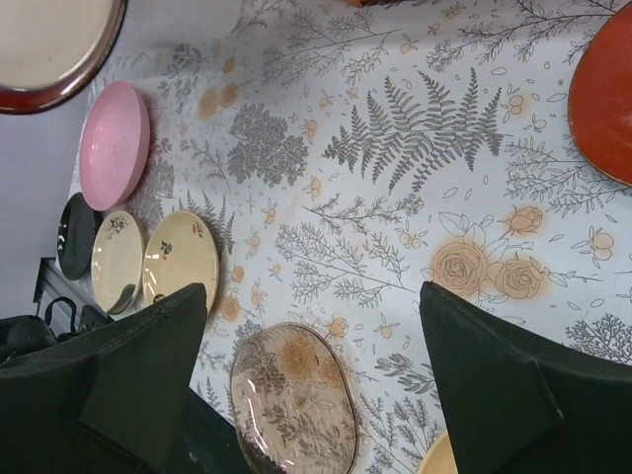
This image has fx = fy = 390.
* **forward reach from the gripper tips to the small red plate at [599, 98]:** 12.8 centimeters
* **the small red plate at [599, 98] left/right of gripper:** Right
